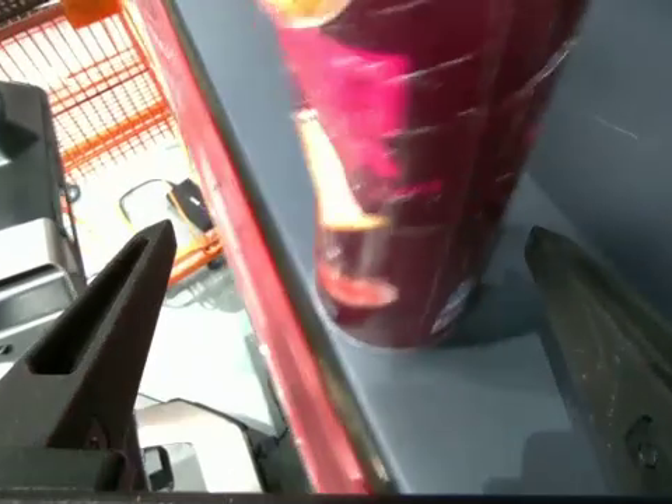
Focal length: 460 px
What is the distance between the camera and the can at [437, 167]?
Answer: The can at [437, 167] sits about 9.0 centimetres away.
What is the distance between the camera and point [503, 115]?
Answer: Point [503, 115] sits about 8.1 centimetres away.
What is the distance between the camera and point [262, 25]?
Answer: Point [262, 25] sits about 30.4 centimetres away.
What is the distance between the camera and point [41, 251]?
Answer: Point [41, 251] sits about 35.3 centimetres away.
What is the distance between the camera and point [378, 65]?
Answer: Point [378, 65] sits about 7.3 centimetres away.
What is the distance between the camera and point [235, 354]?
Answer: Point [235, 354] sits about 114.8 centimetres away.
